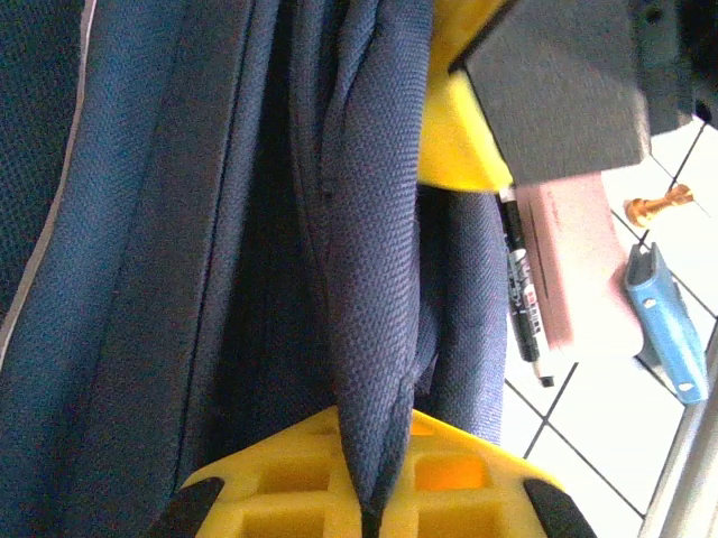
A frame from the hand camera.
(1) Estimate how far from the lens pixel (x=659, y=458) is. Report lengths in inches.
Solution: 12.8 inches from the camera.
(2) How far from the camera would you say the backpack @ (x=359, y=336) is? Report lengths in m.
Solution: Its depth is about 0.066 meters.
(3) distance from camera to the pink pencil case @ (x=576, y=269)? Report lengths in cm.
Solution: The depth is 31.6 centimeters.
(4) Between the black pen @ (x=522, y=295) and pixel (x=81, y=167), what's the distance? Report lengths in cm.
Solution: Around 28.8 centimeters.
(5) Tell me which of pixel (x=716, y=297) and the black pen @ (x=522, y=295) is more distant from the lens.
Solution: pixel (x=716, y=297)
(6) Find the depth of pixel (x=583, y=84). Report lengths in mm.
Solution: Looks like 92 millimeters.
